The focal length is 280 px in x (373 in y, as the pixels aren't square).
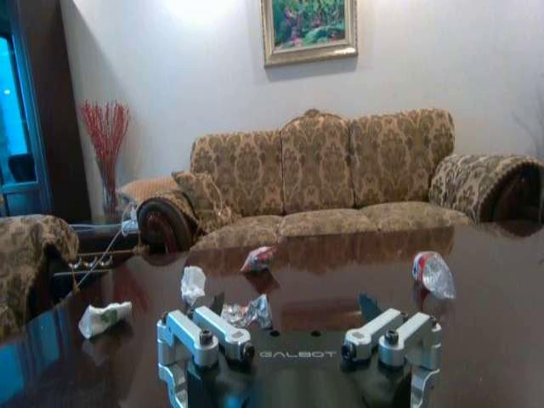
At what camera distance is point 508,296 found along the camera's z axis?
1.865 ft

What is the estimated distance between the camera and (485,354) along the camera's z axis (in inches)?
16.56

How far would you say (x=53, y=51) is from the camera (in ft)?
7.66

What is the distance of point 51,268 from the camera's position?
1.22m

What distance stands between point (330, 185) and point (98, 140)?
77.87 inches

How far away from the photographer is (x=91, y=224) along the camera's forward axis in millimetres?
2054

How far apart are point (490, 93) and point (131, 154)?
309.6 cm

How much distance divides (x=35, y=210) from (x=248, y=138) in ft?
5.89

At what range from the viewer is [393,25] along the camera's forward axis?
7.309ft

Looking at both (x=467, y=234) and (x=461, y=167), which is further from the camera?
(x=461, y=167)

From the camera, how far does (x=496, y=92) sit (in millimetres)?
2202

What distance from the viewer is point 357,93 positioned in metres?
2.31

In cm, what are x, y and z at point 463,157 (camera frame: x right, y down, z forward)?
(122.3, -24.9, 177.9)

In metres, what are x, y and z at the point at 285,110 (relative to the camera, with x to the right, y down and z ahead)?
(0.092, -0.637, 2.382)

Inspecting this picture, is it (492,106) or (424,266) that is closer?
(424,266)

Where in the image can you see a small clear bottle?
(434, 272)

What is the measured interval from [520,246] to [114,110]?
2854mm
